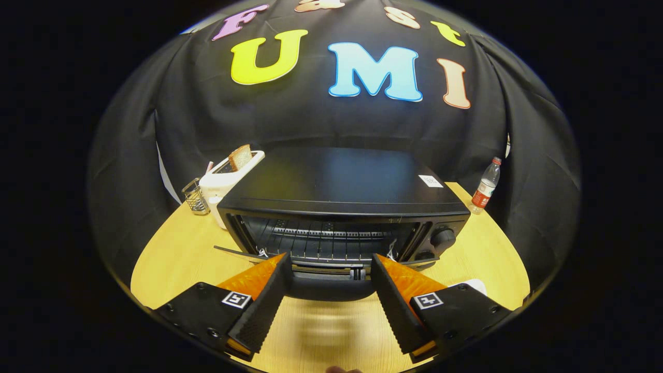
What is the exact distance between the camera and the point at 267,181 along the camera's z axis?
8.74 inches

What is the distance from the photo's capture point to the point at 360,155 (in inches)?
12.20

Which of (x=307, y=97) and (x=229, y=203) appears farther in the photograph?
(x=307, y=97)

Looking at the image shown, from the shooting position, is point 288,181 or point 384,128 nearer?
point 288,181

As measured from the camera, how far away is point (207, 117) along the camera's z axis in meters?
0.451

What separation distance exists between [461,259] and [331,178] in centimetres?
37.4

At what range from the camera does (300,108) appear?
49.8cm

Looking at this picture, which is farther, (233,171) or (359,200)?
(233,171)

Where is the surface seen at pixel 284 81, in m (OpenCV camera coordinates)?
(-0.180, -0.430, 0.434)

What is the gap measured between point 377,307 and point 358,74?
2.384 ft

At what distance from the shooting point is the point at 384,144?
0.588 metres

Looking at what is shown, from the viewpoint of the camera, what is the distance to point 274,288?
8.8cm

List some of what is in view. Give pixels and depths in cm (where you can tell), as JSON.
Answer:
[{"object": "white toaster", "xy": [228, 178], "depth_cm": 28.7}, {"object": "plastic bottle", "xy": [485, 186]}, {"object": "wire holder", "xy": [196, 196]}, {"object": "black toaster oven", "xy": [344, 207], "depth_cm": 17.2}, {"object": "wooden table", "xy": [171, 254]}]

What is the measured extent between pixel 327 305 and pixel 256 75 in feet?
2.513

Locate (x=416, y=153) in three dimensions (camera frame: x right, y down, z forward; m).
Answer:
(0.328, -0.168, 0.610)

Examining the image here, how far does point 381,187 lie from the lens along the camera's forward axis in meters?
0.206

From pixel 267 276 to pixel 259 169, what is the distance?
210 millimetres

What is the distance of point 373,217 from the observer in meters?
0.163
